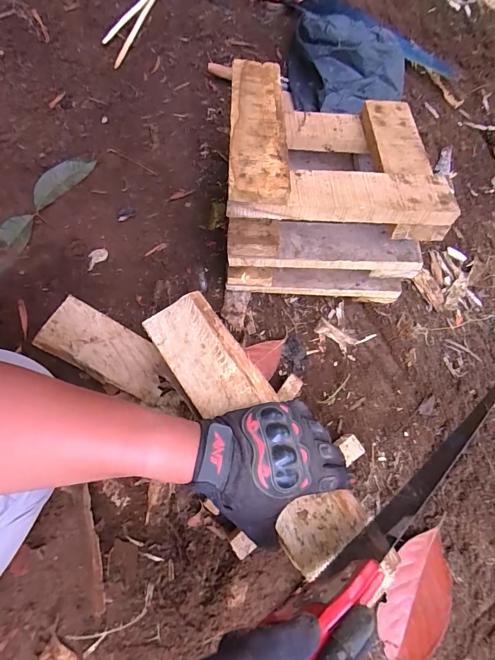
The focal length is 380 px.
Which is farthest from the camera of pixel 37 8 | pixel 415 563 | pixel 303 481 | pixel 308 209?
pixel 37 8

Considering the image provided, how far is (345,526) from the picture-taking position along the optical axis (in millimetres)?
377

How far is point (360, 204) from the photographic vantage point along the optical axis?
1.284ft

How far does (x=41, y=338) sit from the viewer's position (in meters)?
0.480

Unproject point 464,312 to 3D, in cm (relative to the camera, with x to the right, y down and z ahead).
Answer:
(34.7, -2.9, 60.5)

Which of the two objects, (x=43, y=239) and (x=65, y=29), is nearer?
(x=43, y=239)

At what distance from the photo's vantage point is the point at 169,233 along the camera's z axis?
0.569m

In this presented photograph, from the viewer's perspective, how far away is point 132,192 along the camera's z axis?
0.573 metres

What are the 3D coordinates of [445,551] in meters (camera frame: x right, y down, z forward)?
(0.247, 0.276, 0.470)

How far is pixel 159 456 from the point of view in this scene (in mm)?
321

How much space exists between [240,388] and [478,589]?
39.6 cm

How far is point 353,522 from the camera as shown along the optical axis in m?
0.380

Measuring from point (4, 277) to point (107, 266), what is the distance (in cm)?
13.1

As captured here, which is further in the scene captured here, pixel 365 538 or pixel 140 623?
pixel 140 623

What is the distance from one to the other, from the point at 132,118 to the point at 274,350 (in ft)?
1.482

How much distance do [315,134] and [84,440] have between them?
0.469 meters

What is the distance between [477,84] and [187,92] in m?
0.637

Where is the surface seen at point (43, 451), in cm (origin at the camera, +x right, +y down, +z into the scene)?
(-15.9, 9.5, 29.5)

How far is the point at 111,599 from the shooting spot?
1.348 ft

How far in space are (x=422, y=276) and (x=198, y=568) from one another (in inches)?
20.29

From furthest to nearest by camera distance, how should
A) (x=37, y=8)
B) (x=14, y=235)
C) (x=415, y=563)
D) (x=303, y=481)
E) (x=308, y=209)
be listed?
(x=37, y=8)
(x=14, y=235)
(x=415, y=563)
(x=308, y=209)
(x=303, y=481)

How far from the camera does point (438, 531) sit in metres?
0.464

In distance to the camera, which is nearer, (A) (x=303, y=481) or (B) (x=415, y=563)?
(A) (x=303, y=481)
